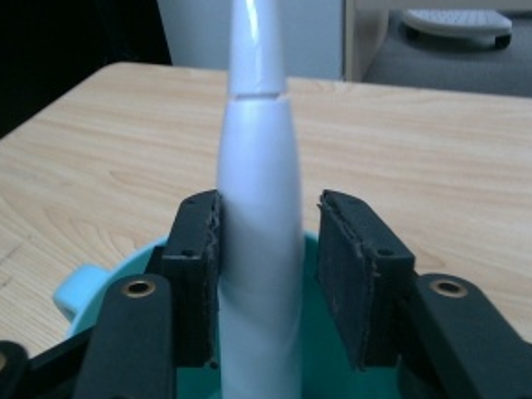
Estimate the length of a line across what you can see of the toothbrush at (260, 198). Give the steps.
Physical span ≈ 1.8 cm
Edges: (223, 199), (301, 198)
Span in pixels = √((301 - 223)² + (199 - 198)²) = 78 px
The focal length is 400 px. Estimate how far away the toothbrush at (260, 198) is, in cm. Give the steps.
Distance from the camera = focal length × physical span / span in pixels = 400 × 1.8 / 78 = 9.2 cm
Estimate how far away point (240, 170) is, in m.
0.092
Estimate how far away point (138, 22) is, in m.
1.339
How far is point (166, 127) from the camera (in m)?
0.373
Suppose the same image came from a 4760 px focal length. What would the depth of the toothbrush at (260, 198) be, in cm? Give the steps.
Distance from the camera = focal length × physical span / span in pixels = 4760 × 1.8 / 78 = 109.8 cm
